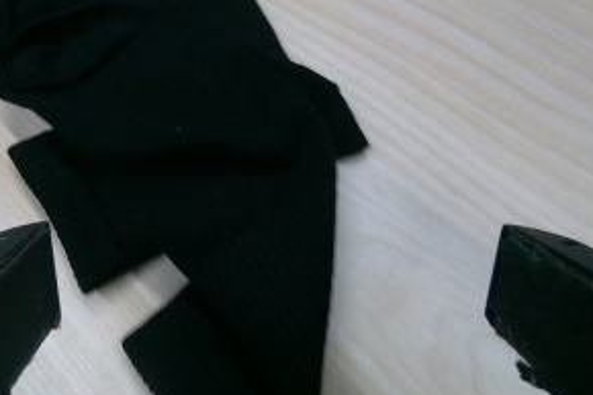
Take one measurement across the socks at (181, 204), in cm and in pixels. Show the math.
Real size ≈ 12.7 cm
Opposite edges: (69, 264), (351, 114)
Apparent size = √((351 - 69)² + (264 - 114)²) = 319 px
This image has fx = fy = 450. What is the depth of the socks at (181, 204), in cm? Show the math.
Depth = focal length × real size / apparent size = 450 × 12.7 / 319 = 17.9 cm
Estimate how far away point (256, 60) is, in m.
0.196
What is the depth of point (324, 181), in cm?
17.2
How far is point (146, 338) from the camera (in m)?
0.158
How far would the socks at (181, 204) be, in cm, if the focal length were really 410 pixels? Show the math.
Depth = focal length × real size / apparent size = 410 × 12.7 / 319 = 16.3 cm
